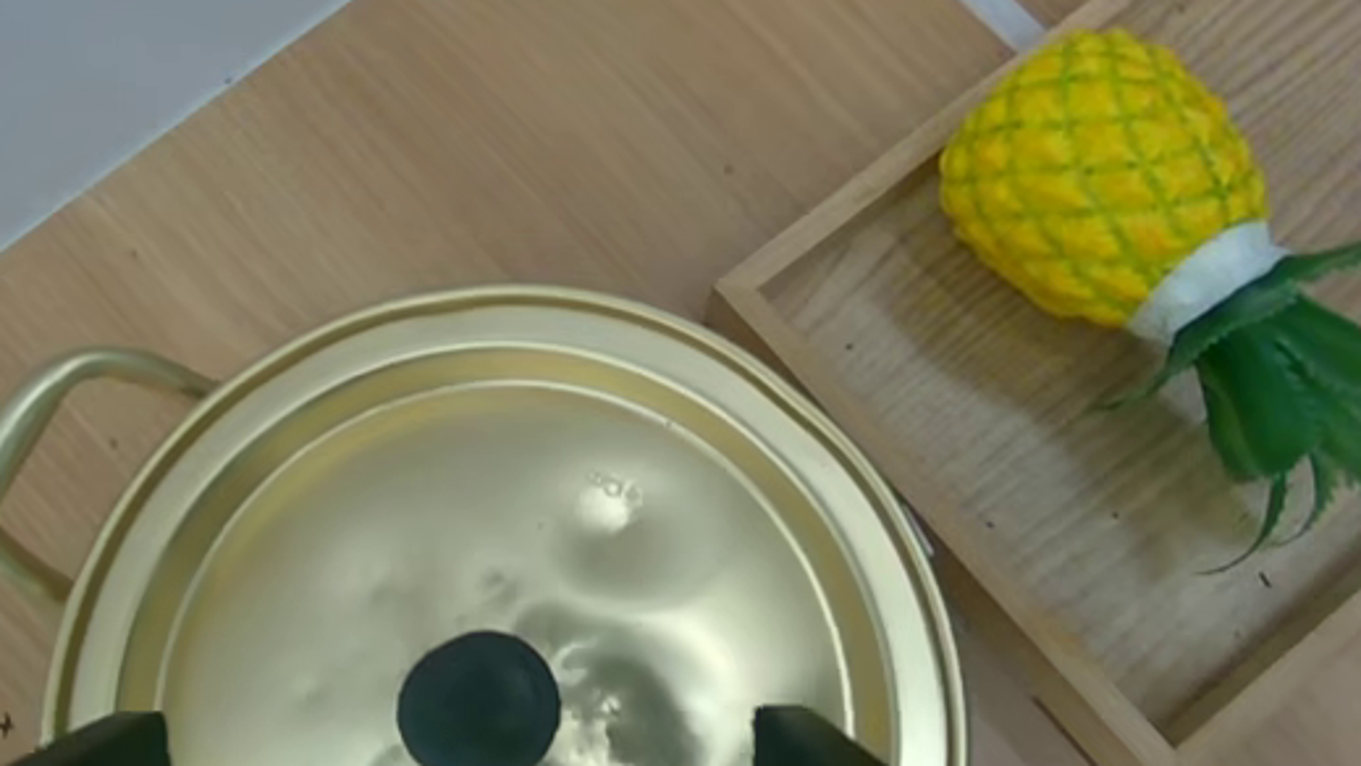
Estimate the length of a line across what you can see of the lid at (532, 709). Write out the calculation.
Real span ~ 17.0 cm
Edge pixels: (53, 709), (961, 709)
Span in pixels = 961 - 53 = 908 px
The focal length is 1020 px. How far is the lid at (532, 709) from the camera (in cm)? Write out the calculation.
Distance = focal length * real span / span in pixels = 1020 * 17.0 / 908 = 19.1 cm
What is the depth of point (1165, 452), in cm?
26.0
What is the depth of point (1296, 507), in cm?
25.5
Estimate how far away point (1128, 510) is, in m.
0.257
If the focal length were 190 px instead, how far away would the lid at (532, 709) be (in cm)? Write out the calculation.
Distance = focal length * real span / span in pixels = 190 * 17.0 / 908 = 3.6 cm
